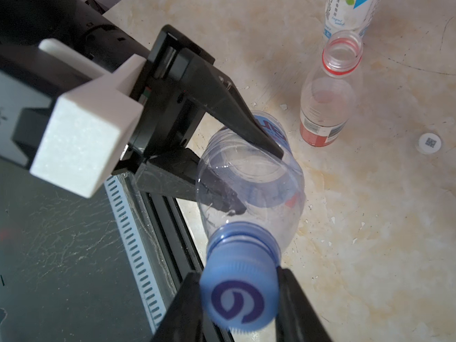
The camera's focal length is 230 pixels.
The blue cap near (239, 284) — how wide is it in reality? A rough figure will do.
28 millimetres.

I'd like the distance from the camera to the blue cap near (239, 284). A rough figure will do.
80 millimetres.

